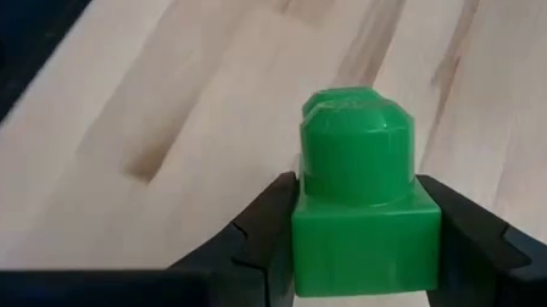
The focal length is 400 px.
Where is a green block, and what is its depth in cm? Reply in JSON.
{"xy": [364, 221], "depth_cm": 8.6}
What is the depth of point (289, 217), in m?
0.080
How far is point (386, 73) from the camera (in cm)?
26.0
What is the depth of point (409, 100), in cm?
25.6
